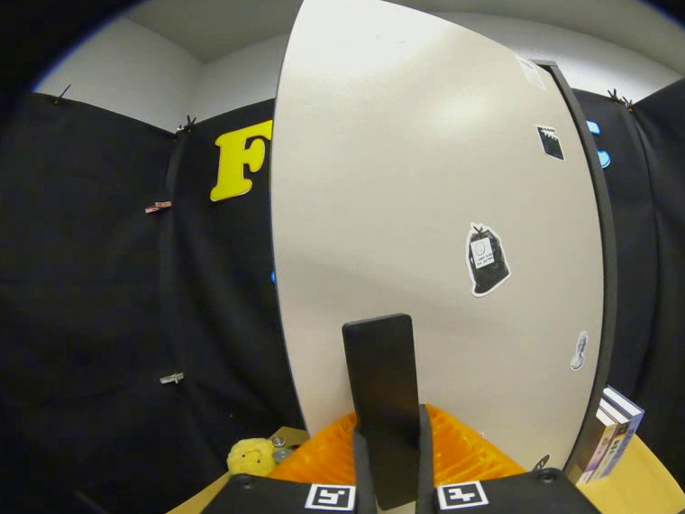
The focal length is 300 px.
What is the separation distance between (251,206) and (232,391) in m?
0.695

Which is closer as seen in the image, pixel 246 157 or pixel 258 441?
pixel 258 441

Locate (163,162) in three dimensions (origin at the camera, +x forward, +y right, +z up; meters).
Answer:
(0.962, -0.727, 0.437)

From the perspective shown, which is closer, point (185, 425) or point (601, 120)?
point (601, 120)

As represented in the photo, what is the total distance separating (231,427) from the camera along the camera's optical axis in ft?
2.802

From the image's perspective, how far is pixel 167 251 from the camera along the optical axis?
3.018 ft

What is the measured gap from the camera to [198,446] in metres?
0.818

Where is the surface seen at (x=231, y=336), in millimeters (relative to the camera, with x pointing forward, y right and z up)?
(865, -363, -277)

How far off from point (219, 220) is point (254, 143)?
325 millimetres

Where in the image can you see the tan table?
(647, 497)

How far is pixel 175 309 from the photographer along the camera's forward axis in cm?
89.6

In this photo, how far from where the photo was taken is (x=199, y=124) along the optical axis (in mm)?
1014

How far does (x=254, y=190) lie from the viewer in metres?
0.924

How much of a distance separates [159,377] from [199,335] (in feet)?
0.826

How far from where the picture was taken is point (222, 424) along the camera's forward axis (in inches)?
33.70

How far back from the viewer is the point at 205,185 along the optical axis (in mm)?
958

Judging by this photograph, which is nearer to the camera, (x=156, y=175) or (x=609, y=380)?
(x=609, y=380)

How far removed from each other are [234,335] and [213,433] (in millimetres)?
496
